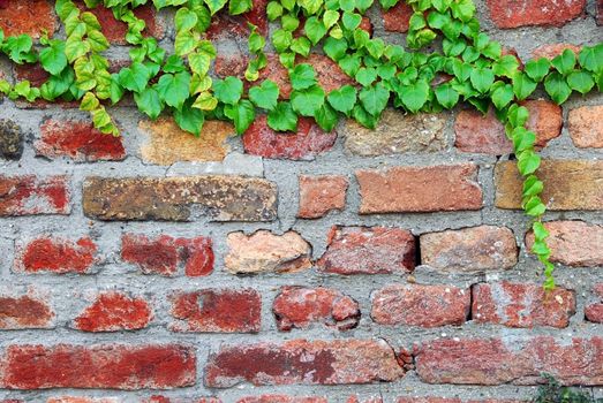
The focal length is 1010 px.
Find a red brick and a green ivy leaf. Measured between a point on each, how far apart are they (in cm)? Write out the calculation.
Red brick: pixel (304, 364), depth: about 126.4 cm
Green ivy leaf: pixel (174, 89), depth: about 122.9 cm
Difference across the image: about 37.5 cm
Depth difference = 126.4 - 122.9 = 3.5 cm
Total distance = sqrt(difference across the image^2 + depth difference^2) = sqrt(37.5^2 + 3.5^2) = 37.7 cm
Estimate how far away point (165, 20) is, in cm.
125.0
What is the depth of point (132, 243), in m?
1.261
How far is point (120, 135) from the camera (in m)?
1.260
